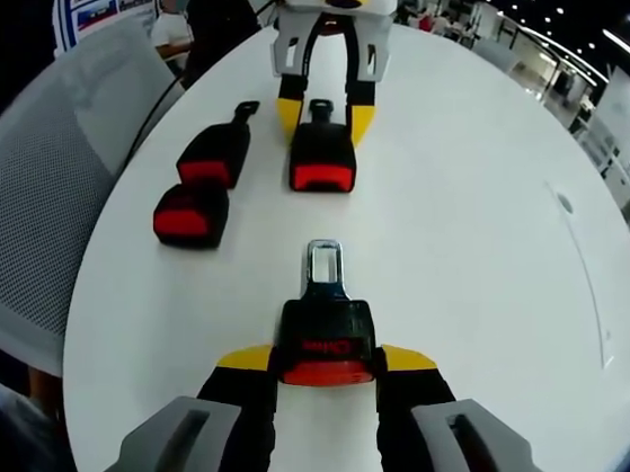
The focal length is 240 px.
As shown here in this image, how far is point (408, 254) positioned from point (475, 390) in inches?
4.58

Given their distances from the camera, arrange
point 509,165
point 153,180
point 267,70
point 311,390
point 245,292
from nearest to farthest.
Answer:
point 311,390, point 245,292, point 153,180, point 509,165, point 267,70

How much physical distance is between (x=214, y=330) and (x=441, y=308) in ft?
0.50

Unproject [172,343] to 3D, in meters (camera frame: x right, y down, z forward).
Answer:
(-0.093, 0.070, 0.126)

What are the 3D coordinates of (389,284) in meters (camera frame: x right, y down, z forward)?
(0.050, 0.033, 0.154)

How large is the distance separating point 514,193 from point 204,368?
1.149 feet

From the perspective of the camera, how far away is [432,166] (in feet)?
0.72

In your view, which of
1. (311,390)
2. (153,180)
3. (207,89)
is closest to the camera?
(311,390)

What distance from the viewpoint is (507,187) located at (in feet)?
0.71

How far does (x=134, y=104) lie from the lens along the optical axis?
0.23 meters

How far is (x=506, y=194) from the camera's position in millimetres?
210

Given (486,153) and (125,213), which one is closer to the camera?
(125,213)

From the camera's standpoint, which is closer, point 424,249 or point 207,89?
point 424,249

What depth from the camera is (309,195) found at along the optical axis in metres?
0.19

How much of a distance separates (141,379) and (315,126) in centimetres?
24.5

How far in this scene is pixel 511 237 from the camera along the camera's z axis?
0.18 meters

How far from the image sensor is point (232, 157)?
176mm

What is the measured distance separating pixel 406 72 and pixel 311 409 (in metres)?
0.54

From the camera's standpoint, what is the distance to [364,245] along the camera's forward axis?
0.17m

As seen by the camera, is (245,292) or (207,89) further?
(207,89)

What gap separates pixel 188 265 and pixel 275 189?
0.09 metres

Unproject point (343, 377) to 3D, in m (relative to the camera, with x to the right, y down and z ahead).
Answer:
(0.013, 0.070, 0.102)

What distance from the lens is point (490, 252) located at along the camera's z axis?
0.555ft
